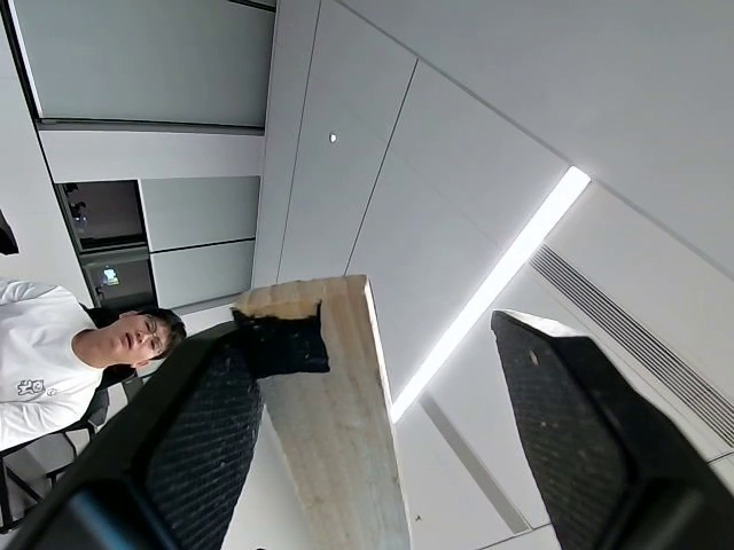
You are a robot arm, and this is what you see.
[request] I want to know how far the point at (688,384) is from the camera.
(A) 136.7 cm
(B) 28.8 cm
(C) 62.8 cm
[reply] (A) 136.7 cm
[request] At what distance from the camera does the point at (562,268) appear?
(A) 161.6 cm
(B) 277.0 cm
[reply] (A) 161.6 cm
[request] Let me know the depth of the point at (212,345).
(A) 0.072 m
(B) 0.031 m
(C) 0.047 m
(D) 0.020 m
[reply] (A) 0.072 m
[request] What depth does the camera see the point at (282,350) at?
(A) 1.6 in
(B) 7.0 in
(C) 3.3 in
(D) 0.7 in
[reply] (C) 3.3 in
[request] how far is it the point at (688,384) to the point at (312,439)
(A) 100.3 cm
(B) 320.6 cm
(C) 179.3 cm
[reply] (C) 179.3 cm
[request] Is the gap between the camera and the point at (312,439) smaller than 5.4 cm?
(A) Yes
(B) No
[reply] (B) No
